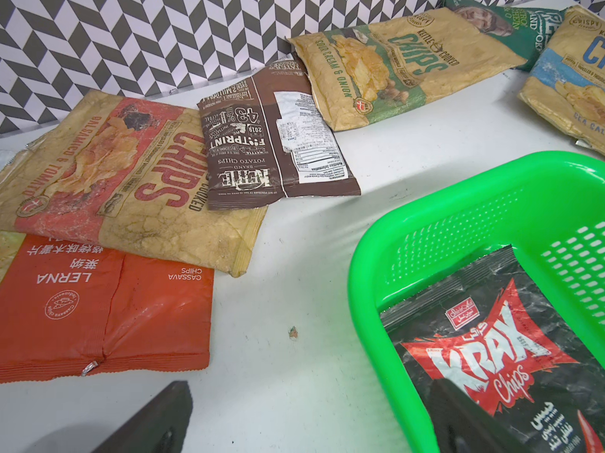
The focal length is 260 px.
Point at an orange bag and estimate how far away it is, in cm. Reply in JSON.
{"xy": [89, 309], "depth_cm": 22.3}
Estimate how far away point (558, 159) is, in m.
0.216
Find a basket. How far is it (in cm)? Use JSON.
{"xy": [556, 203], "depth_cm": 23.2}
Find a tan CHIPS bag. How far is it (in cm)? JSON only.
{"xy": [106, 184], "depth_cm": 26.4}
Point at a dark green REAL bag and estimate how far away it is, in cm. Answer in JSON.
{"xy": [523, 27], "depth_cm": 44.8}
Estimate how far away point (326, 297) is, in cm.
25.7
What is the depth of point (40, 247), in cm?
25.1
